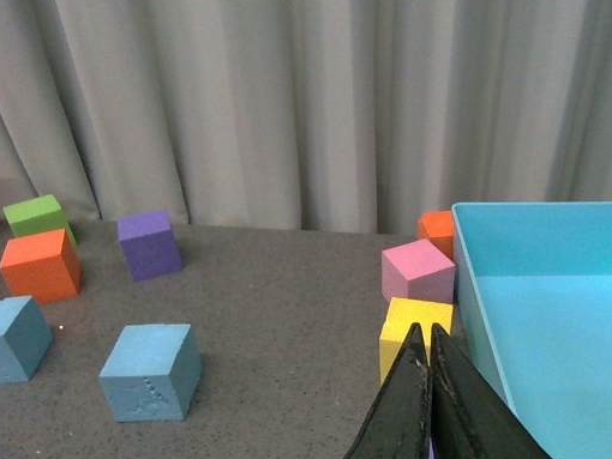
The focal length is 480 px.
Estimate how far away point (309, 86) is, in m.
0.631
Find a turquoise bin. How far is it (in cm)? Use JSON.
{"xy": [611, 330], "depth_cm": 51.2}
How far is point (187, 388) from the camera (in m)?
0.425
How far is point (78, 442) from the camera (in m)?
0.399
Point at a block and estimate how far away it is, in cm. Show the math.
Location: (153, 367)
Opposite edges: (100, 373), (200, 371)
Span in the image = sqrt((200 - 100)**2 + (373 - 371)**2) = 100 px
Real span ~ 8.5 cm
Depth = focal length * real span / span in the image = 480 * 8.5 / 100 = 40.8 cm
